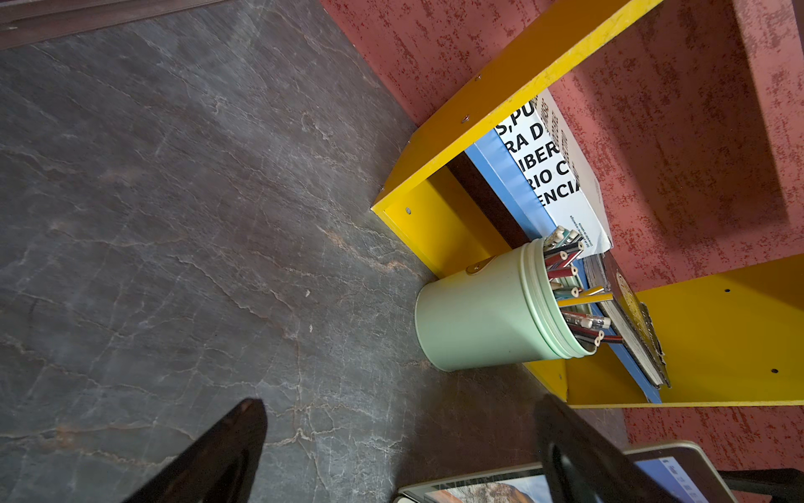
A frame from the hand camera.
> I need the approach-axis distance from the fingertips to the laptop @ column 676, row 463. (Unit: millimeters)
Around 14 millimeters to go.
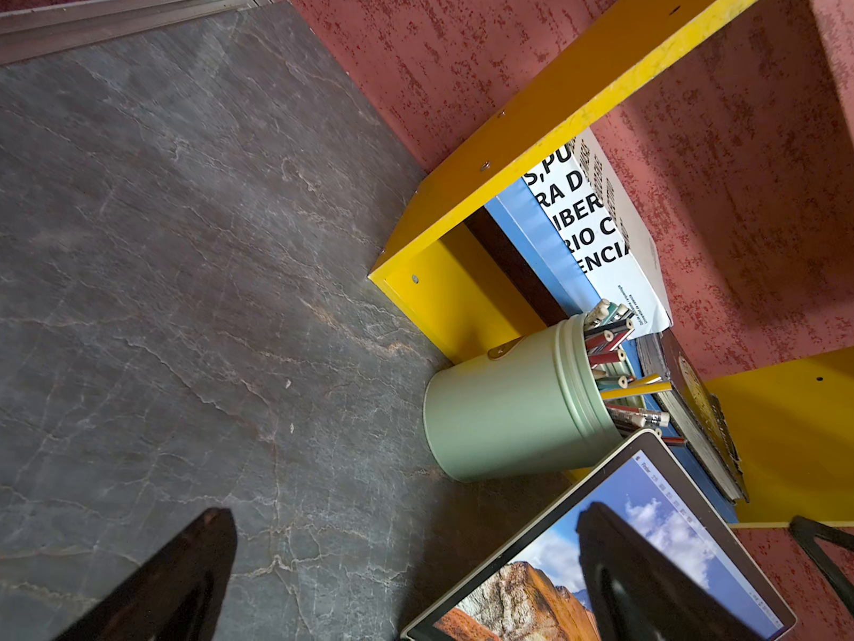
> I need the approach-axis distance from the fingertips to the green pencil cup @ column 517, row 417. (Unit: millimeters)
Around 149 millimeters to go.
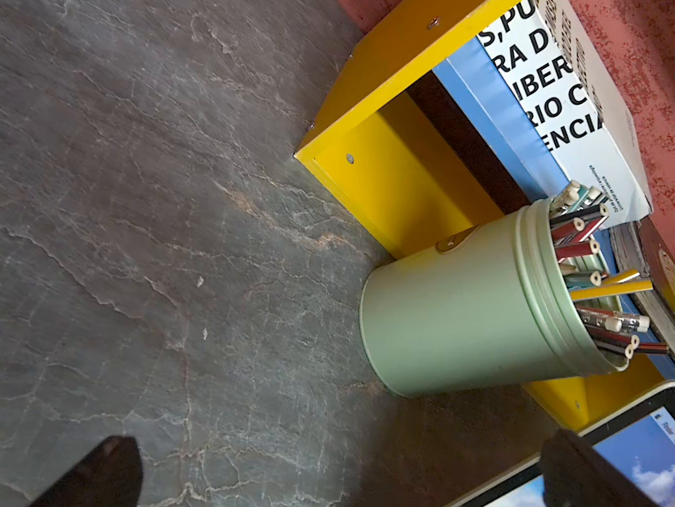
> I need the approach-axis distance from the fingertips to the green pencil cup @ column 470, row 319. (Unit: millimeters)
Around 151 millimeters to go.
